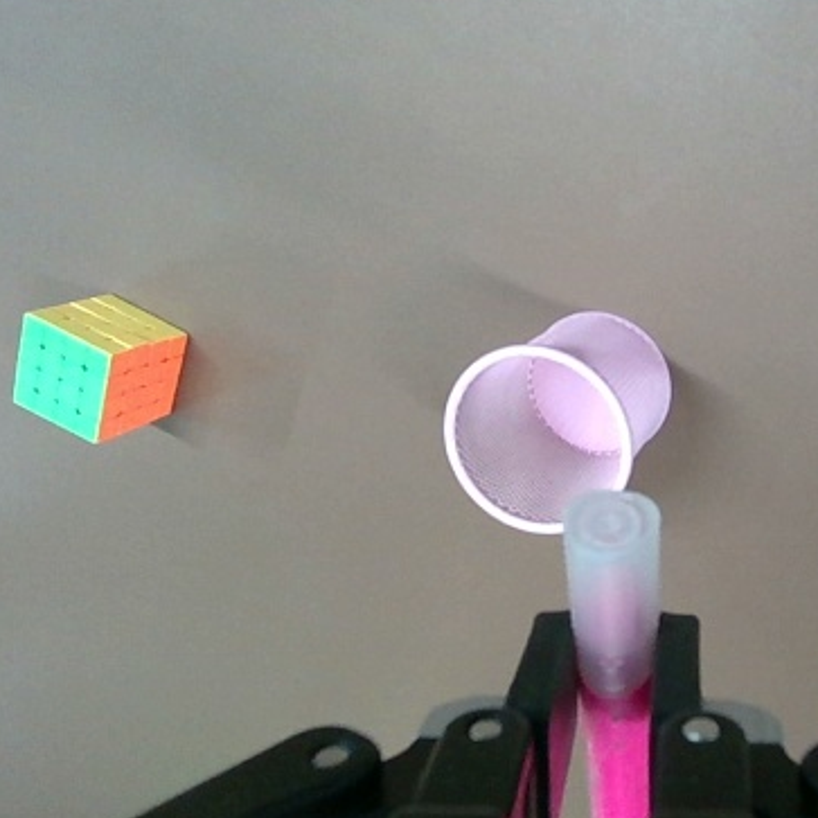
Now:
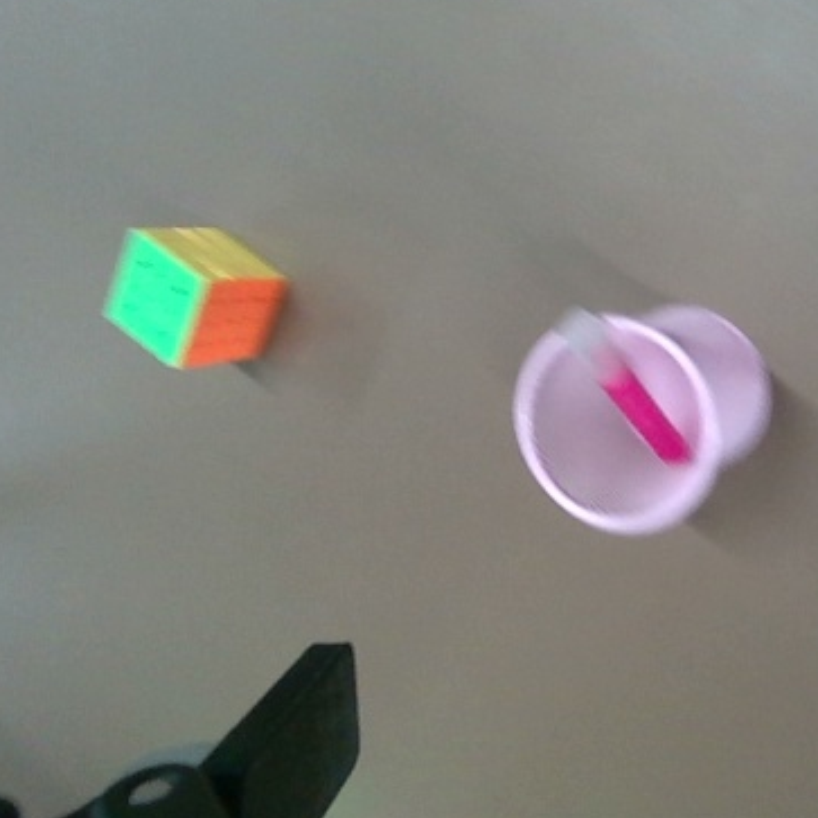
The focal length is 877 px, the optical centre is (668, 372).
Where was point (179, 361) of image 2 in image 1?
[97, 435]
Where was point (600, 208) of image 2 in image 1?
[487, 229]
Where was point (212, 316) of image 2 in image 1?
[122, 386]
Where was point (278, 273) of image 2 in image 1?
[179, 331]
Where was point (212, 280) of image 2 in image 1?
[116, 352]
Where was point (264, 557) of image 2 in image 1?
[218, 601]
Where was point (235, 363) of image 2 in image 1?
[152, 424]
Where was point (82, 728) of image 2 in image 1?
[62, 794]
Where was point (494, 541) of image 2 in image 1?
[440, 551]
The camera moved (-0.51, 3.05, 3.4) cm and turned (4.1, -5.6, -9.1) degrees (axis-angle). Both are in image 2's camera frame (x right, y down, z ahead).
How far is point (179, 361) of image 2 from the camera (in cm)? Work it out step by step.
In image 1: (97, 435)
Lens distortion: small
Without the rotation = (97, 435) rotated by (-4.1, 5.6, 9.1) degrees = (203, 413)
Disparity in y = 413 - 361 = 52 px
Pixels from centre = 413 - 372 = 41 px
Depth = (focal length * move down - pixels from centre * move ahead) / disparity = (877 * 3.05 - 41 * 3.4) / 52 = (2674.85 - 139.4) / 52 = 2535.45 / 52 = 48.8 cm
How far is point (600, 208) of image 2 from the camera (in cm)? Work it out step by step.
In image 1: (487, 229)
Lens distortion: small
Without the rotation = (487, 229) rotated by (-4.1, 5.6, 9.1) degrees = (595, 275)
Disparity in y = 275 - 208 = 67 px
Pixels from centre = 275 - 372 = -97 px
Depth = (focal length * move down - pixels from centre * move ahead) / disparity = (877 * 3.05 - (-97) * 3.4) / 67 = (2674.85 - (-329.8)) / 67 = 3004.65 / 67 = 44.8 cm
